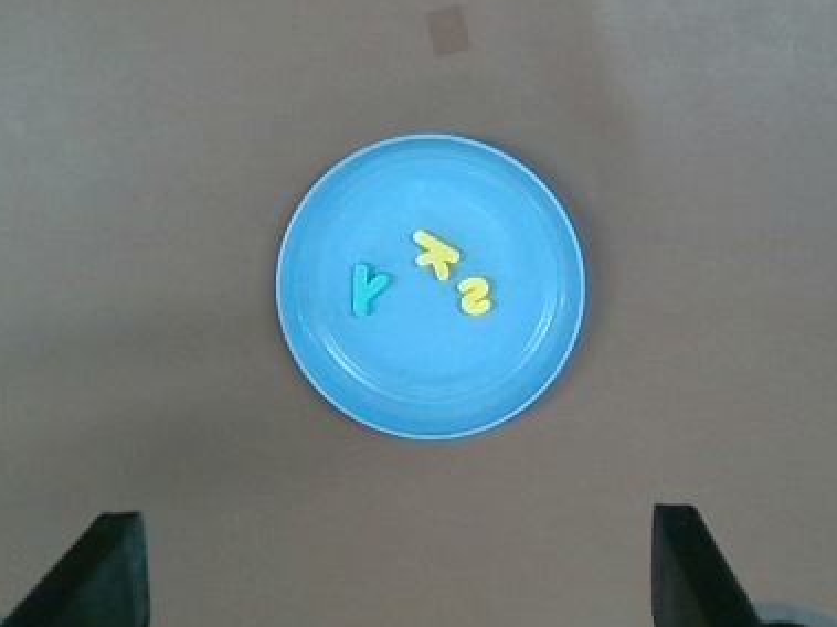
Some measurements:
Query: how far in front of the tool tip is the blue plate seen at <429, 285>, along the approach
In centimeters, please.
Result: 40.1 centimeters
